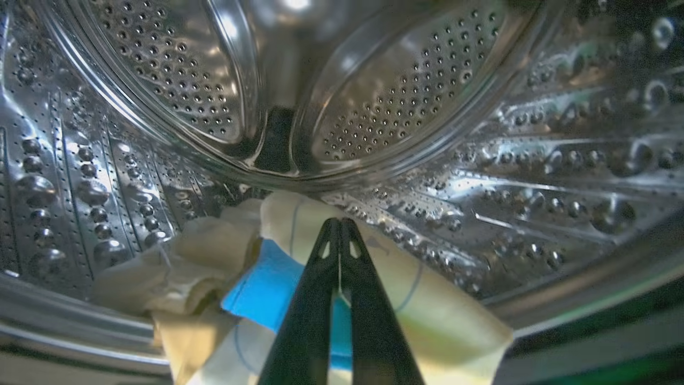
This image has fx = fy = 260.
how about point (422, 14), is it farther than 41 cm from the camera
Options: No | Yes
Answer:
No
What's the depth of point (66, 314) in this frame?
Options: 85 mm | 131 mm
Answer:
131 mm
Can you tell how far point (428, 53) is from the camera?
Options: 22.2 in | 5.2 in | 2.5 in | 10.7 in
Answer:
10.7 in
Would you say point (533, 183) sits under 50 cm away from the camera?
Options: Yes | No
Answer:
Yes
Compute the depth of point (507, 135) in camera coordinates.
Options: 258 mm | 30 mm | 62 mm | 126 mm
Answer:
258 mm
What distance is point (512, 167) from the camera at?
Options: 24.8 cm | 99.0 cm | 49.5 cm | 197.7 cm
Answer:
24.8 cm
